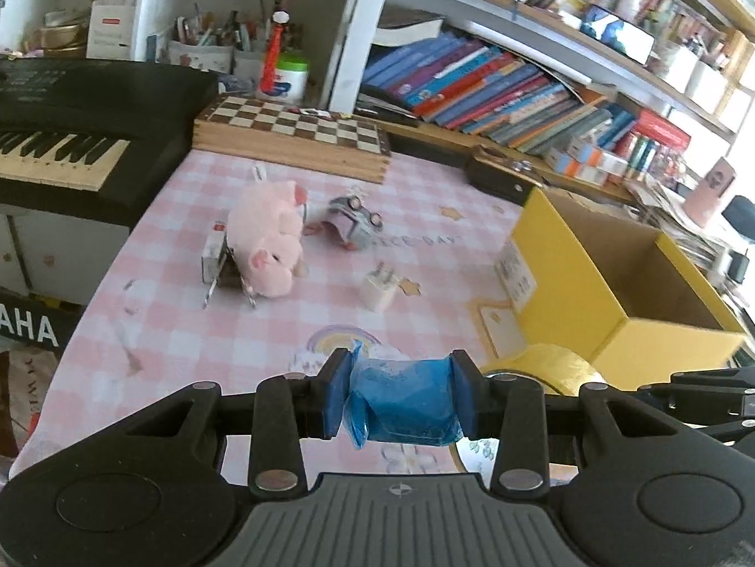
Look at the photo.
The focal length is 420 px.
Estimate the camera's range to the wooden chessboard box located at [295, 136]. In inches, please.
approx. 21.3 inches
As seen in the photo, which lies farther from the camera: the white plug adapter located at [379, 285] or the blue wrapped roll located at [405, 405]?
the white plug adapter
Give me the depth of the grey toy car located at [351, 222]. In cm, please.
approx. 42.6 centimeters
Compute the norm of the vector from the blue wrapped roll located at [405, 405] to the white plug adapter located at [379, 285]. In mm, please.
approx. 261 millimeters
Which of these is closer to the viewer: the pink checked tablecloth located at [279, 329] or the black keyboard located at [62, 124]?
the pink checked tablecloth
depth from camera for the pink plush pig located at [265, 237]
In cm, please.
approx. 33.6 centimeters
